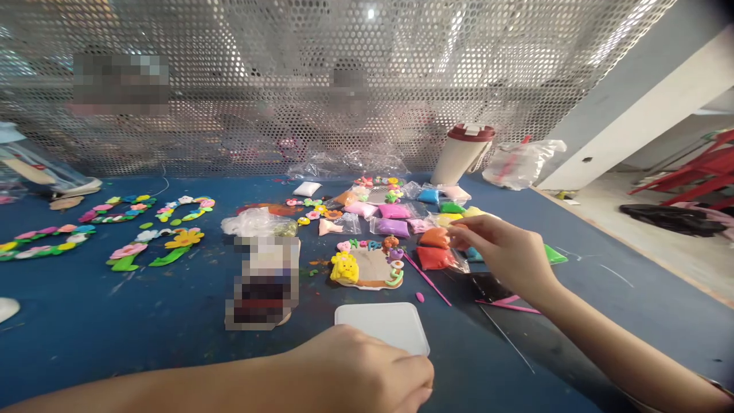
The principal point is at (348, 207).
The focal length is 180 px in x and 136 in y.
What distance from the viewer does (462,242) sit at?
247 millimetres

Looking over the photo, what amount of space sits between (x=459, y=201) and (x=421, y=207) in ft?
0.309

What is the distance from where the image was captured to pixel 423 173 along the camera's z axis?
53.2cm

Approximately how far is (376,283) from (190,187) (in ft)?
1.912

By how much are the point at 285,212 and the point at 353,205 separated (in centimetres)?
16.1

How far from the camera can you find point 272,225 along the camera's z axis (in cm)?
34.3

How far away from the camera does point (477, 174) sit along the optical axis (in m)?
0.562

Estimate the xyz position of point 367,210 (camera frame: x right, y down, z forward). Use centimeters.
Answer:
(4.2, 1.0, 39.4)

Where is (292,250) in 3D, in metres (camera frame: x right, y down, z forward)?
(-0.096, 0.101, 0.311)

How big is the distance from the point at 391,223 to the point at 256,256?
0.799ft

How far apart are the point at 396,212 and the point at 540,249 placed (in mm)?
230

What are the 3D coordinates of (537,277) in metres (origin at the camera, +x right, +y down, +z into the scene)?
(0.186, 0.093, 0.179)

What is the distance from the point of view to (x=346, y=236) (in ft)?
1.148

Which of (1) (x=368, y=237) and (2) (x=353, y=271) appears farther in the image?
(1) (x=368, y=237)

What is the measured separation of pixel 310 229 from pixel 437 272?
246 mm

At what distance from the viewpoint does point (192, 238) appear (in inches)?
13.24

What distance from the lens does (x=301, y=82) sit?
2.468ft

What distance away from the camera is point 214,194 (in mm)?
475

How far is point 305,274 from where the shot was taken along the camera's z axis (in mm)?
292
